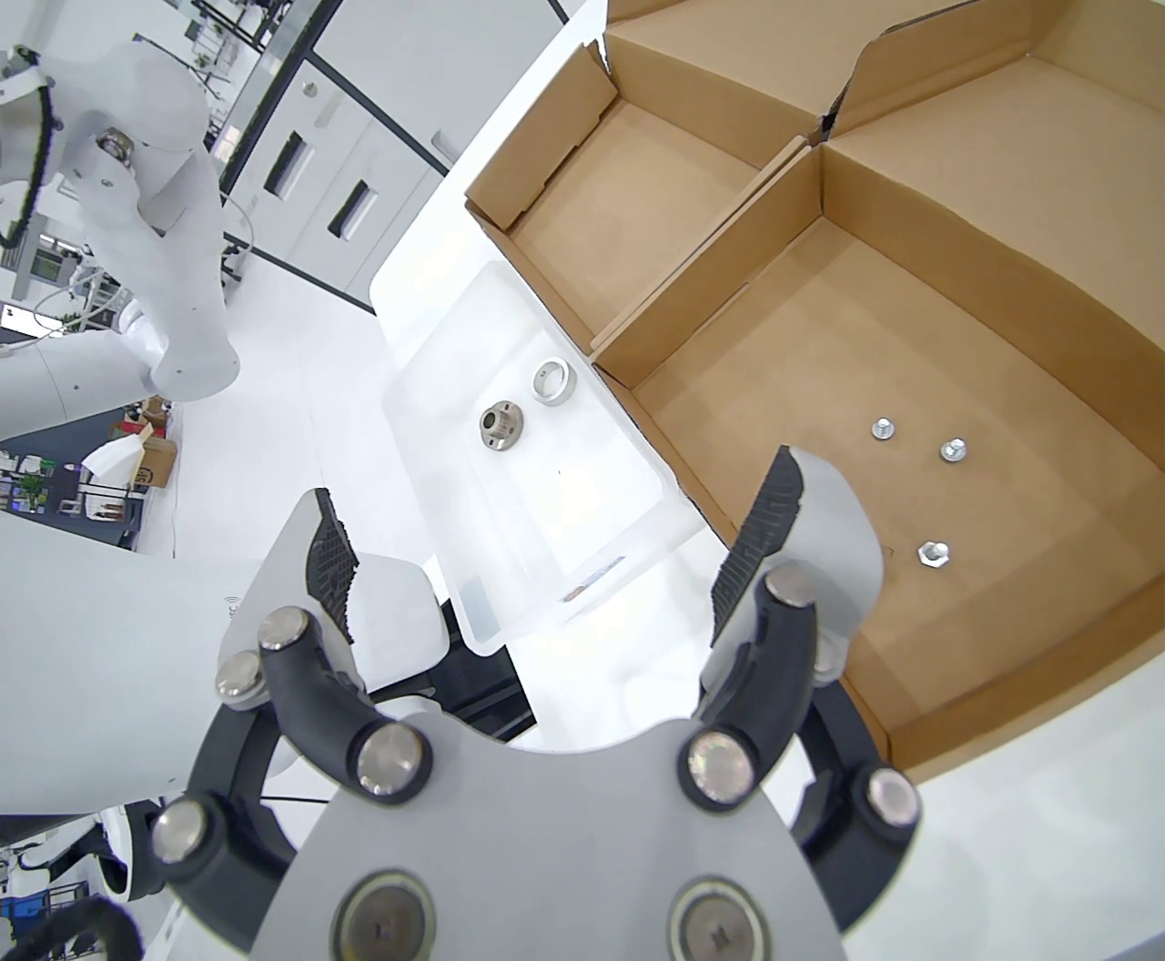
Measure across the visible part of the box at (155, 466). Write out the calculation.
Physical size: about 41.8 cm
Edges: (151, 485), (163, 438)
Size in pixels = sqrt((163 - 151)^2 + (485 - 438)^2) = 49 px
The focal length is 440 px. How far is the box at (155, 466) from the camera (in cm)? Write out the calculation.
Distance from the camera = focal length * physical size / size in pixels = 440 * 41.8 / 49 = 375.3 cm
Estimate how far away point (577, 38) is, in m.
0.573
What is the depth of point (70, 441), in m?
3.361
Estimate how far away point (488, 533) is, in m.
0.451
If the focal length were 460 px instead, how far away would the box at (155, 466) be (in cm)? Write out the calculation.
Distance from the camera = focal length * physical size / size in pixels = 460 * 41.8 / 49 = 392.4 cm
